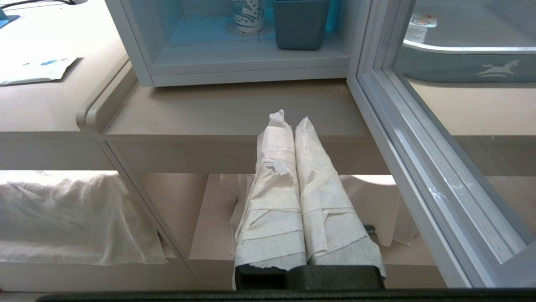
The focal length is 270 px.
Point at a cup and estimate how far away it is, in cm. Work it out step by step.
Position in the image: (252, 15)
Endpoints: (233, 16), (264, 16)
Apparent size = 264 - 233 = 31 px
Physical size ≈ 5.3 cm
Depth = focal length * physical size / apparent size = 270 * 5.3 / 31 = 46.2 cm
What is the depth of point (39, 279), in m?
0.946
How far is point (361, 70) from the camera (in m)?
0.381
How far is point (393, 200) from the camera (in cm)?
64.0
